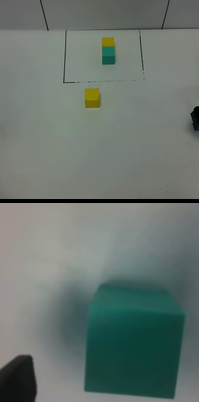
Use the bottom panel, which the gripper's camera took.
how much distance between gripper fingers and the teal block at (x=134, y=342)
Roughly is fine. Tell me briefly.
Answer: My estimate: 2 cm.
